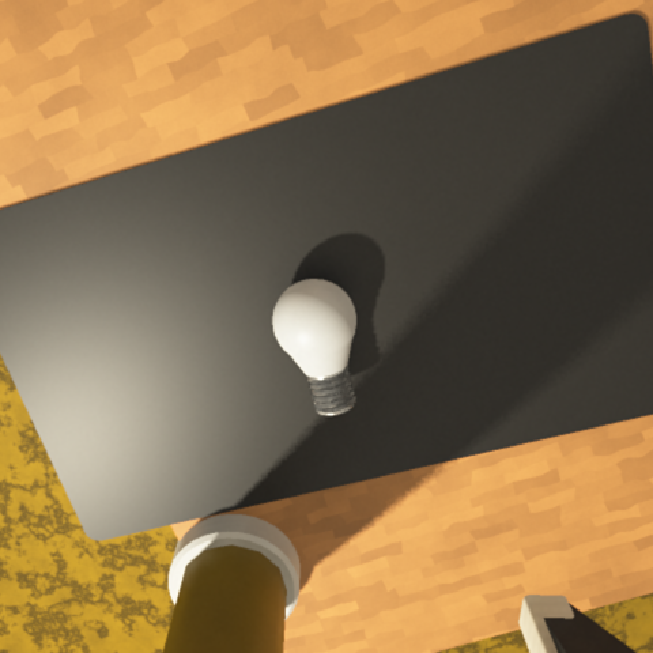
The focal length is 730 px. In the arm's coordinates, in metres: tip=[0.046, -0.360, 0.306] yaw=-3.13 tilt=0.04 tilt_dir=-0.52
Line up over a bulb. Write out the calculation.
Bulb: at (319, 340)
Where the gripper would land: (293, 213)
Error right in the picture: about 0.016 m
Error up in the picture: about -0.059 m
Picture right, in the arm's axes = (cos(yaw), sin(yaw)) = (cos(-3.13), sin(-3.13)) = (-1.000, -0.012)
Picture up, in the arm's axes = (-sin(yaw), cos(yaw)) = (0.012, -1.000)
Move = error right * picture right + error up * picture up = 0.016 * (-1.000, -0.012) + (-0.059) * (0.012, -1.000) = (-0.017, 0.059) m
Goal = tip + move = (0.046, -0.360) + (-0.017, 0.059) = (0.029, -0.301) m
Length of the move = sqrt((-0.017)^2 + 0.059^2) = 0.061 m
Lined up before the move (within 0.02 m)? 0.061 >= 0.02, so no
